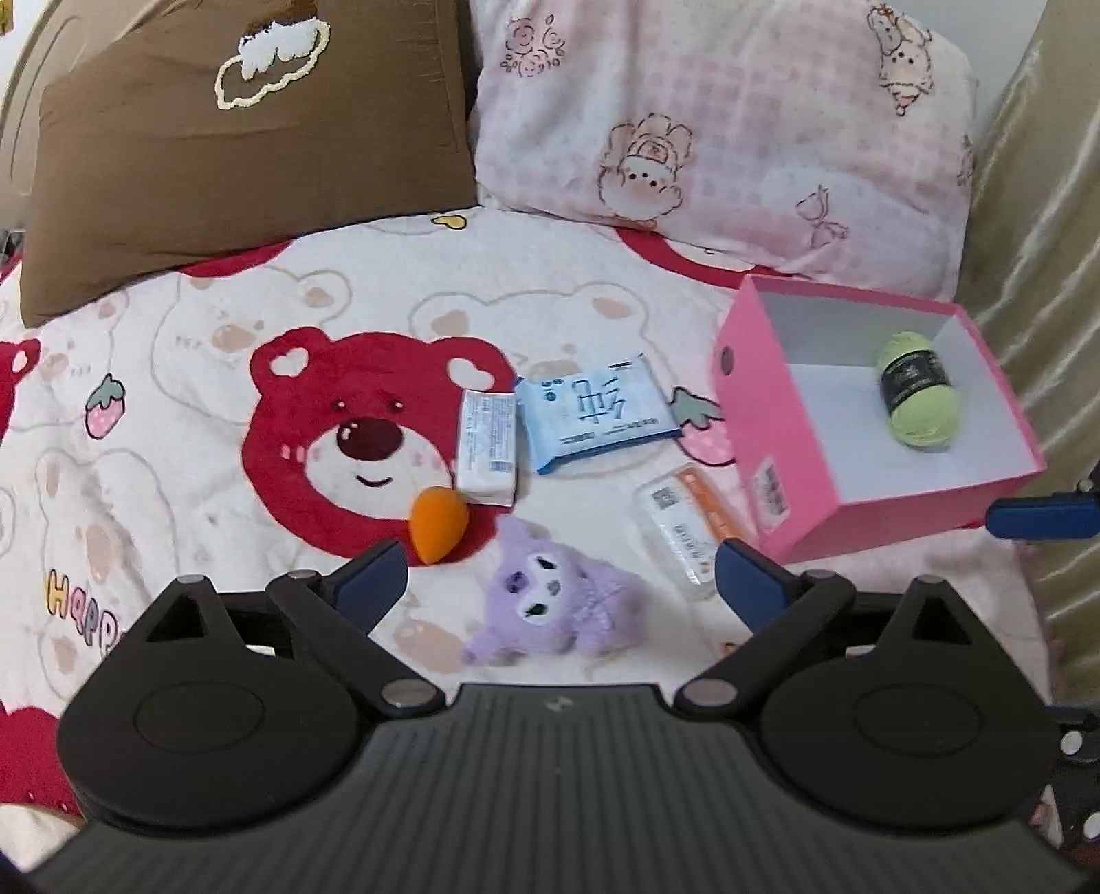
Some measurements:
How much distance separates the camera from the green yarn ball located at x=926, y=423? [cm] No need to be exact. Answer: It's about 40 cm away.
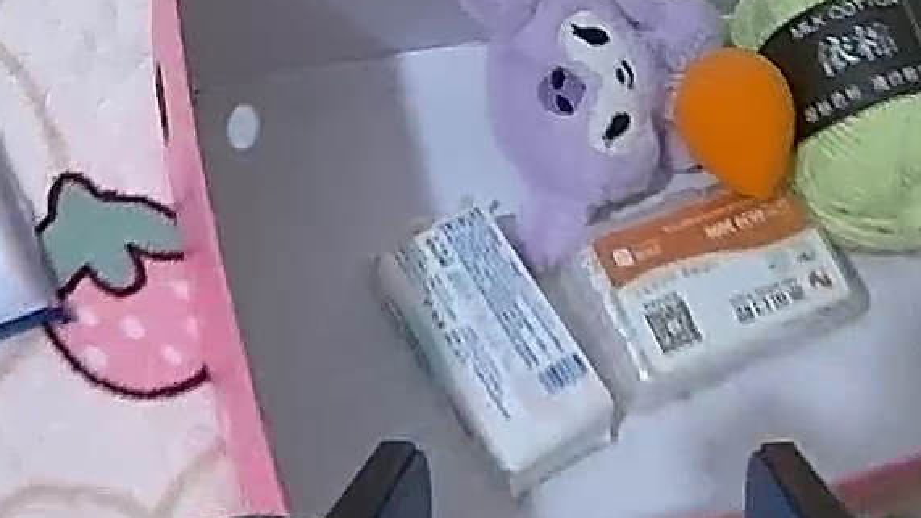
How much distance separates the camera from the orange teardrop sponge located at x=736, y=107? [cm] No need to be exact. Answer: It's about 39 cm away.
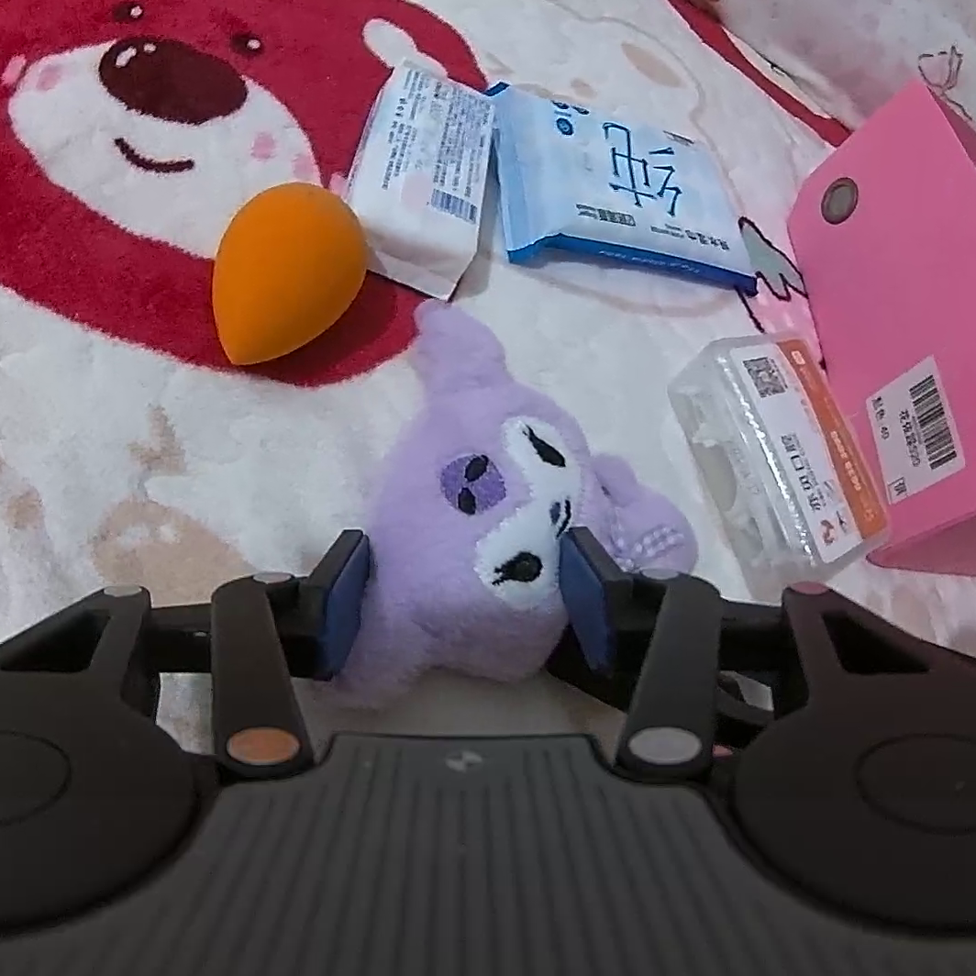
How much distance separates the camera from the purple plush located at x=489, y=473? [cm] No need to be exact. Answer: It's about 14 cm away.
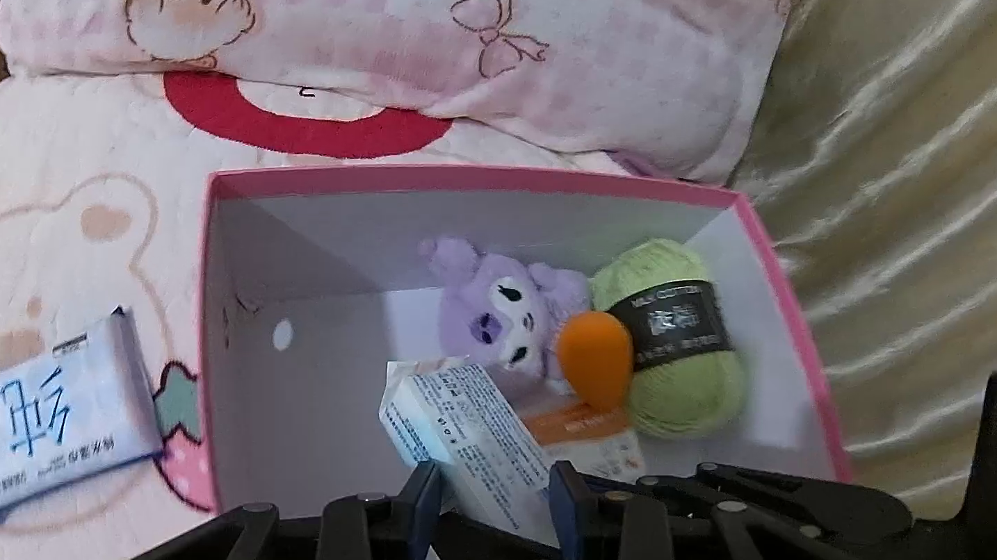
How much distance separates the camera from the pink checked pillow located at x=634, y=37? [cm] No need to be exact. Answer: It's about 31 cm away.
